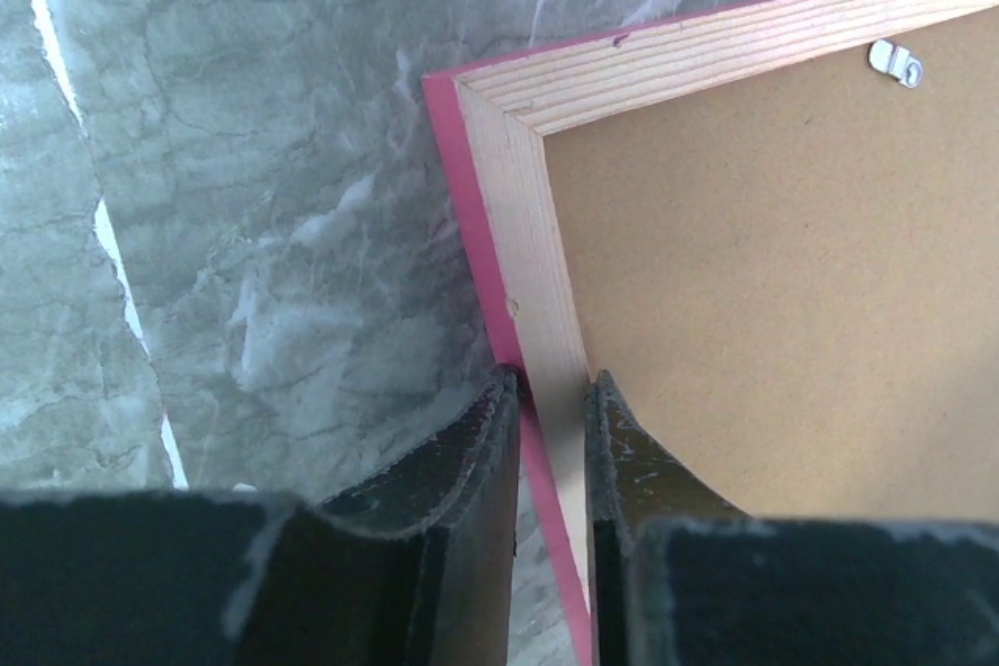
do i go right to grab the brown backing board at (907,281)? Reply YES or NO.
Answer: YES
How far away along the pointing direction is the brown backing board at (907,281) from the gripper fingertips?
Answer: The brown backing board at (907,281) is 6.1 centimeters ahead.
